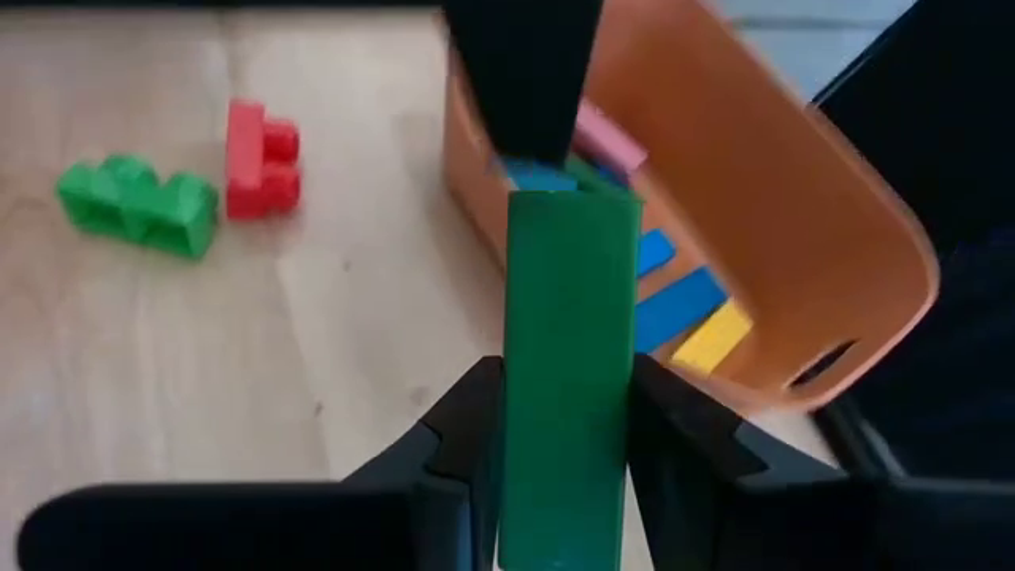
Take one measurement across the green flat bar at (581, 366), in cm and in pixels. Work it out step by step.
Real span ≈ 2.4 cm
Opposite edges: (504, 363), (632, 368)
Apparent span = √((632 - 504)² + (368 - 363)²) = 128 px
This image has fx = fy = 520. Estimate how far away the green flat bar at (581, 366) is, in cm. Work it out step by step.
Depth = focal length · real span / apparent span = 520 · 2.4 / 128 = 9.8 cm
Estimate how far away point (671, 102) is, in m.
0.370
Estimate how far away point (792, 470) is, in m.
0.061
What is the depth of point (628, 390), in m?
0.090
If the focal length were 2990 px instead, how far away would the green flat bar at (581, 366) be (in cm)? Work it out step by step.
Depth = focal length · real span / apparent span = 2990 · 2.4 / 128 = 56.1 cm
